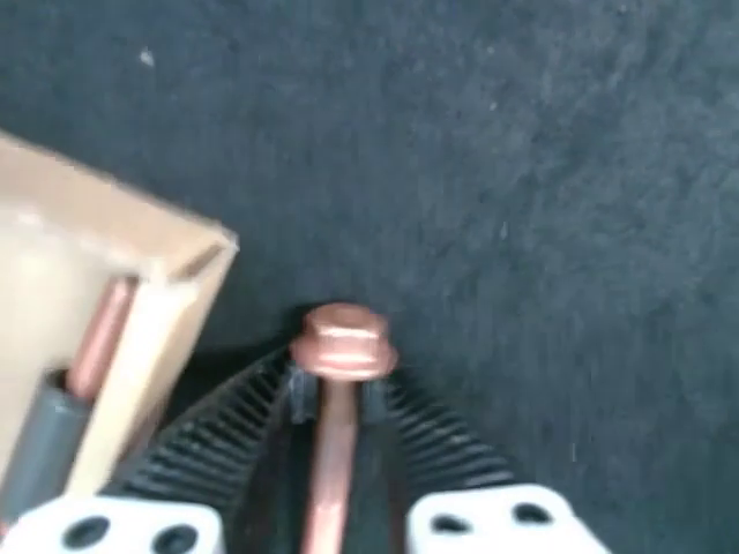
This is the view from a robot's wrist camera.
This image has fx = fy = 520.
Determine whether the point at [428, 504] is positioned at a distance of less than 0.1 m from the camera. yes
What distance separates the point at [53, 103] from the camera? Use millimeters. Roughly 100 mm from the viewpoint.
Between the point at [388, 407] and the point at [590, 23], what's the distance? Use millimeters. Around 77 mm, point to point.
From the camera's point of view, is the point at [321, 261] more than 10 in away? no
